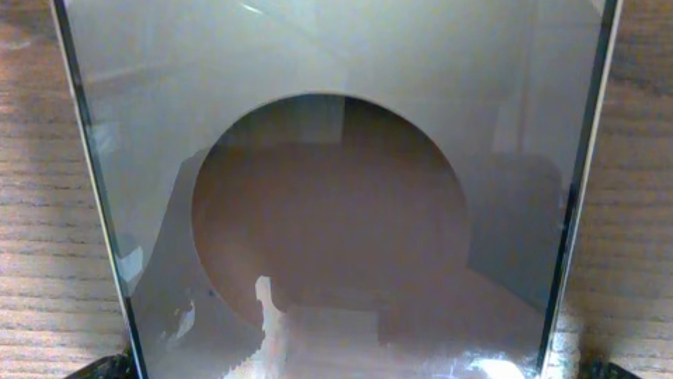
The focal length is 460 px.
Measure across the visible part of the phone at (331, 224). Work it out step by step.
True size ≈ 7.7 cm
Edges: (104, 224), (576, 224)
Apparent size = 576 - 104 = 472 px
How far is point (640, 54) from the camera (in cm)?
7.0
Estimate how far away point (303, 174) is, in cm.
7.0
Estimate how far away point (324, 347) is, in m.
0.083
